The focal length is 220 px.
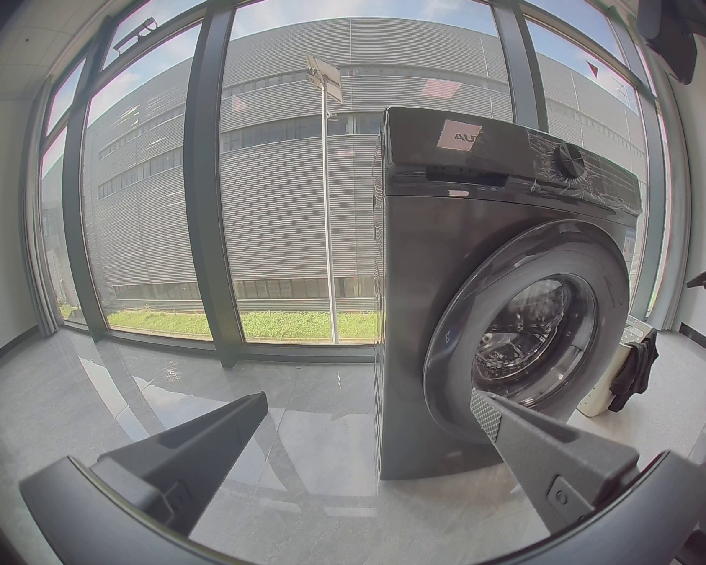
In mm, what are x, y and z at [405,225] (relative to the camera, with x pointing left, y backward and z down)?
(-67, -271, -74)

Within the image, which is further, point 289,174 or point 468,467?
point 289,174

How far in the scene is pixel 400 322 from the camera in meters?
0.314

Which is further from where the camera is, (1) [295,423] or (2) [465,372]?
(1) [295,423]

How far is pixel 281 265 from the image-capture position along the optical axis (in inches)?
38.34

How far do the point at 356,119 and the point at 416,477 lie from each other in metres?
1.251

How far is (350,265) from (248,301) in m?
0.545

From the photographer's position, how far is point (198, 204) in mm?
769

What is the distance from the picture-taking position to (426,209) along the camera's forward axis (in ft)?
0.863

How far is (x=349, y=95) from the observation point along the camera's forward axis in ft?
2.413

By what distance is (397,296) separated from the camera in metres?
0.302

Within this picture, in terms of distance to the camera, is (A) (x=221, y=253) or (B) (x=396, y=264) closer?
(B) (x=396, y=264)

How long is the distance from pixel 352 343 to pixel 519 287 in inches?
34.99

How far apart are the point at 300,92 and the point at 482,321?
106.5 centimetres

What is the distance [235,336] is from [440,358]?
104.8cm

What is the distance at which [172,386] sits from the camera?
2.655ft

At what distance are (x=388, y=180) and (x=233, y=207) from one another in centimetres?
90.6

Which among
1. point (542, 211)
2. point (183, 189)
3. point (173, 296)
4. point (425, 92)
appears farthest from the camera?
point (173, 296)

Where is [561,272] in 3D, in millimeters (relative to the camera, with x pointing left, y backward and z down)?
(-337, -264, -17)

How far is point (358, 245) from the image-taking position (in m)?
0.925

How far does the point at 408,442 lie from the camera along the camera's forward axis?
15.64 inches

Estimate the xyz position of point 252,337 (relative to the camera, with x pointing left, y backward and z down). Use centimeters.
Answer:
(54.0, -109.7, 29.2)

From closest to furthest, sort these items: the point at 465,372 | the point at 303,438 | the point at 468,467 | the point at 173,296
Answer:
1. the point at 465,372
2. the point at 468,467
3. the point at 303,438
4. the point at 173,296
